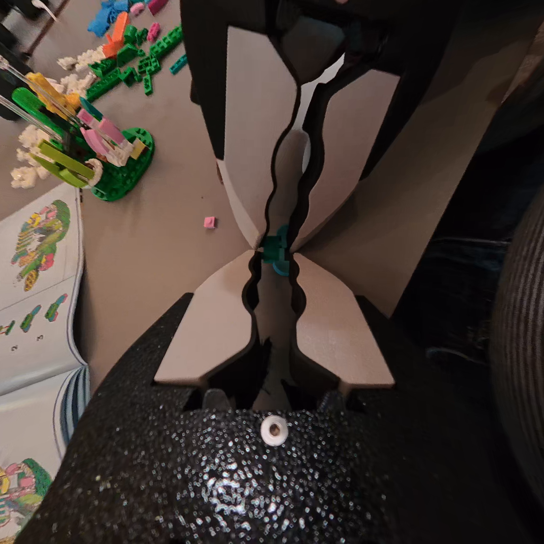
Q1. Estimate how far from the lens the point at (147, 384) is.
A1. About 62mm from the camera.

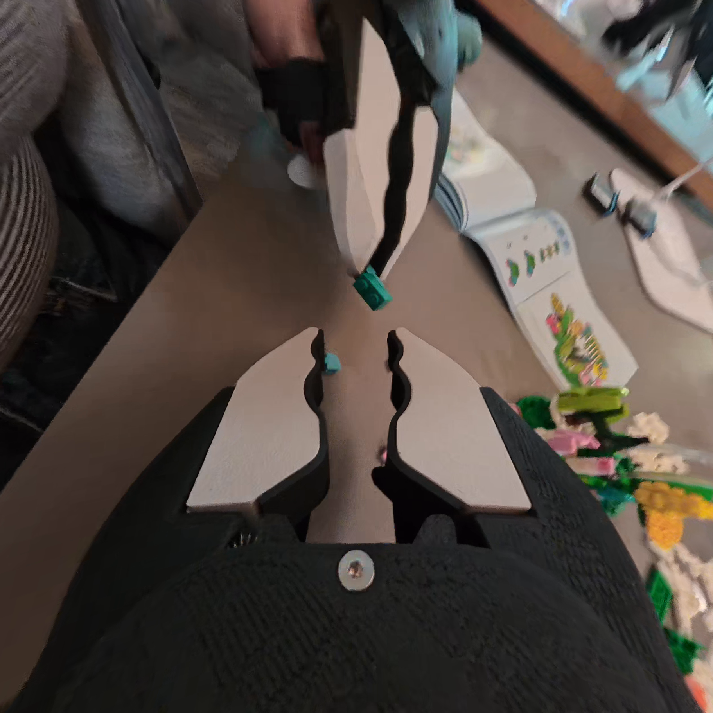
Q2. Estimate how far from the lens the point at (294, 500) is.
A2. About 70mm from the camera.

